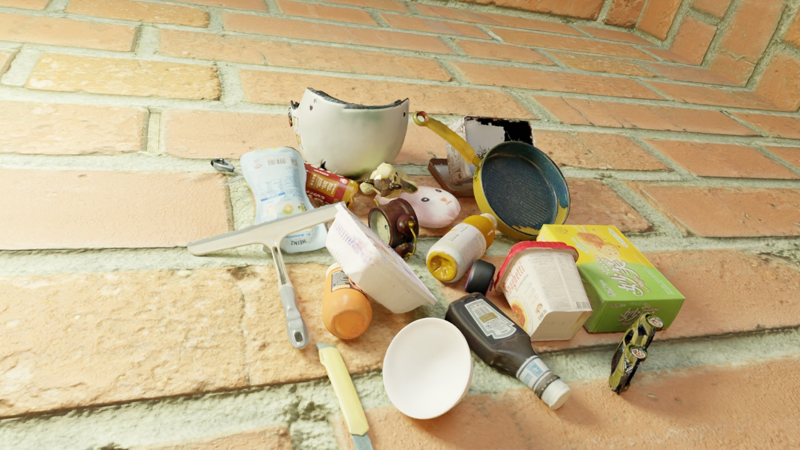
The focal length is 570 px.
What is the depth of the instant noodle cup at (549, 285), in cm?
86.1
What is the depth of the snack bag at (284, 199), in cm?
93.2
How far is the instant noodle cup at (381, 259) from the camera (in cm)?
80.8
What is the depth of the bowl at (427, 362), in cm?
69.7
